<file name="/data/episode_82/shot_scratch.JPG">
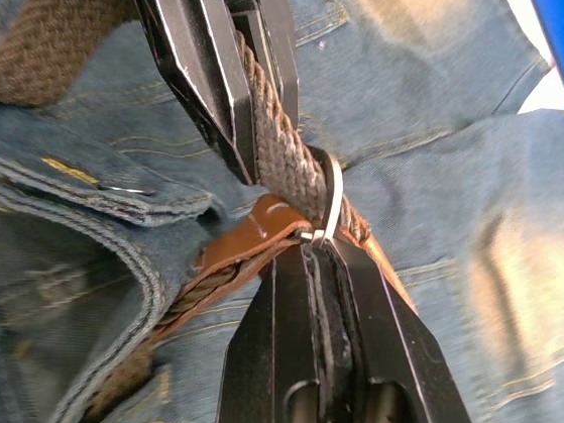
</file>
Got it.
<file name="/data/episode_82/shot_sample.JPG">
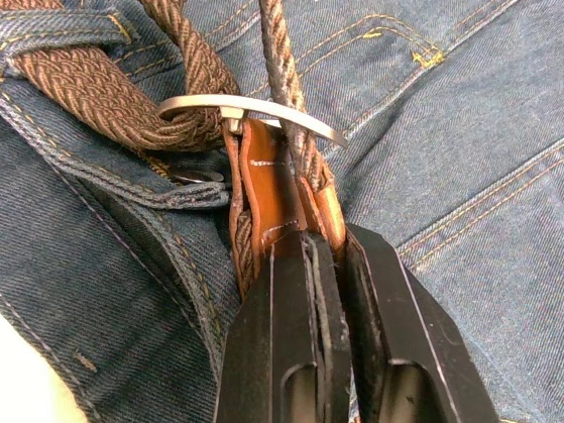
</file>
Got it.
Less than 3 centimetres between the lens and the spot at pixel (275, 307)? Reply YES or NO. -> NO
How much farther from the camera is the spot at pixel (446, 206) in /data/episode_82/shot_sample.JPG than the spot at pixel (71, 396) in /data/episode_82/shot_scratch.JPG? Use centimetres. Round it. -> 5
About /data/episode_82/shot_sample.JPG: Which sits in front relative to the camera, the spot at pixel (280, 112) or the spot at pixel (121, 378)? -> spot at pixel (280, 112)
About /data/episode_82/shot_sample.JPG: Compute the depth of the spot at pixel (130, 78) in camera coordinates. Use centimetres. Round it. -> 15
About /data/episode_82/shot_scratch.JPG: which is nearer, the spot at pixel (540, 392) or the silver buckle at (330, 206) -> silver buckle at (330, 206)
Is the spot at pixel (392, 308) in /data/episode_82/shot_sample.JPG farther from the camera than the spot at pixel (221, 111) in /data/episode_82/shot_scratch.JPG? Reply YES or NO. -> NO
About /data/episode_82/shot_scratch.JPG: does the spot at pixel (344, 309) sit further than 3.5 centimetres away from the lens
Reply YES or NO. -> YES
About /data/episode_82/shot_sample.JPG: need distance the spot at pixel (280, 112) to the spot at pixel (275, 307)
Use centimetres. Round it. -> 4
